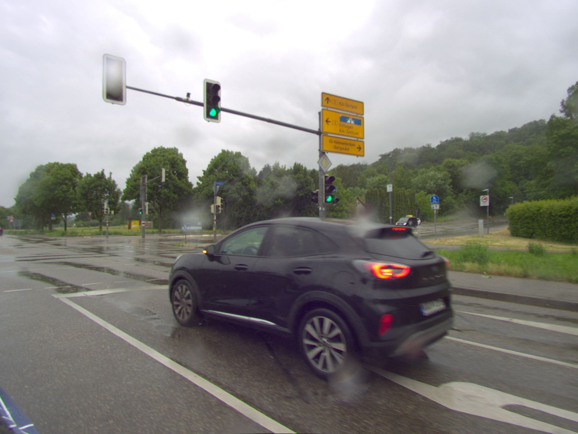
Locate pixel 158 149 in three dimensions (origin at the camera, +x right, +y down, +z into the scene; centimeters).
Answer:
(-1867, -927, 5098)

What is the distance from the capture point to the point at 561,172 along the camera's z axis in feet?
247

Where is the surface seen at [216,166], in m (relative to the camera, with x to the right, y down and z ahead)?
(-10.07, -6.86, 50.30)

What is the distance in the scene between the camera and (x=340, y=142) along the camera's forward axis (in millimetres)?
15347

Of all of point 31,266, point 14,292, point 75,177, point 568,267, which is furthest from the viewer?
point 75,177

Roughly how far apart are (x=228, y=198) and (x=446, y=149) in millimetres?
30388

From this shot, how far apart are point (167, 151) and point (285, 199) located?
60.5ft

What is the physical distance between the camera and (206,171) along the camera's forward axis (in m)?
50.5

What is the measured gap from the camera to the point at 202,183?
50.3 metres

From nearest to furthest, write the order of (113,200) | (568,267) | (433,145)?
(568,267), (433,145), (113,200)

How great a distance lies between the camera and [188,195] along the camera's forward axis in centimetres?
5163

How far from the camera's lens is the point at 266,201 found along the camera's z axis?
180ft

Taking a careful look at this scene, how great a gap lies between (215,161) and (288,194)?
456 inches

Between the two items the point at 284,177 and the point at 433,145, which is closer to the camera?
the point at 433,145

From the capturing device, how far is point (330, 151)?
1502 centimetres

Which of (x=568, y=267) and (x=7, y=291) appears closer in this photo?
(x=7, y=291)

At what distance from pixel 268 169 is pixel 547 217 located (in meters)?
51.8

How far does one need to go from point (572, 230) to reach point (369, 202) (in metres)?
51.3

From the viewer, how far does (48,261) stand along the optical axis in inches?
576

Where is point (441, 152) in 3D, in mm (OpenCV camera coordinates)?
(10218, -4214, 24316)

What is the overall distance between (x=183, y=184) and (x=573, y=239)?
43191 mm

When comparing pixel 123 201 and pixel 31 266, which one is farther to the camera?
pixel 123 201

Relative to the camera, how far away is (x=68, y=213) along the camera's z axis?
63.2m
